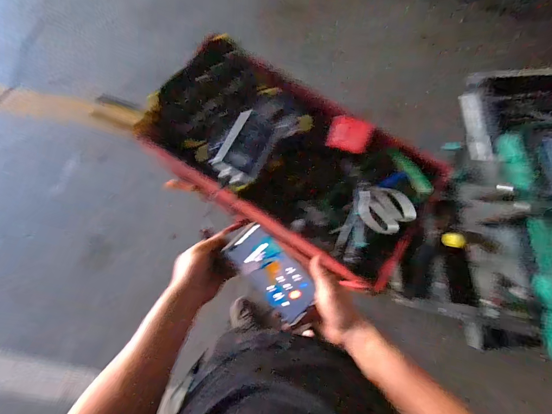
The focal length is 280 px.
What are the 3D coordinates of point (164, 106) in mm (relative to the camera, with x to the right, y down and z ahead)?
(-265, -236, 663)

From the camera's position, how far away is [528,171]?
1.794 feet

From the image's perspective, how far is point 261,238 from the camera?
46.7cm

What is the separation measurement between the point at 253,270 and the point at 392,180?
1.305 ft

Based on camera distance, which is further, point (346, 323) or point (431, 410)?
point (346, 323)

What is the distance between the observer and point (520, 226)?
1.763 feet

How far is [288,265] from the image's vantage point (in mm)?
452

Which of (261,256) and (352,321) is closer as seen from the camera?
(352,321)

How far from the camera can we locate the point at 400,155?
2.156 ft

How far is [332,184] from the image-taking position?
659mm

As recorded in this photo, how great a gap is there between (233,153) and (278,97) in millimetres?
176

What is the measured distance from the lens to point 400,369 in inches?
13.54

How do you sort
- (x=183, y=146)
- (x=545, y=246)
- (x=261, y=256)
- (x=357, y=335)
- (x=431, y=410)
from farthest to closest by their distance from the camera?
(x=183, y=146) > (x=545, y=246) > (x=261, y=256) > (x=357, y=335) > (x=431, y=410)

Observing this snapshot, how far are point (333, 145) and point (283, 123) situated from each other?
129 millimetres

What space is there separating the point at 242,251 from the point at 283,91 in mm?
418

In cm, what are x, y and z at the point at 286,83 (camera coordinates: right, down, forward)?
(2.4, -29.7, 67.7)

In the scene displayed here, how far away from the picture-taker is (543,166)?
550 mm

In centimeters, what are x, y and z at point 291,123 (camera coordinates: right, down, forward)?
(3.6, -20.0, 67.2)

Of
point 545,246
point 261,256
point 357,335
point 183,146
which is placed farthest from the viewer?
point 183,146

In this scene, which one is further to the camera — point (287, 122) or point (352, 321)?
point (287, 122)

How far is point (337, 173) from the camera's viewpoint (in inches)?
26.05

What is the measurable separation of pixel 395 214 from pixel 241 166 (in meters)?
0.364

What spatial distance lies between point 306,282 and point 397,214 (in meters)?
0.298
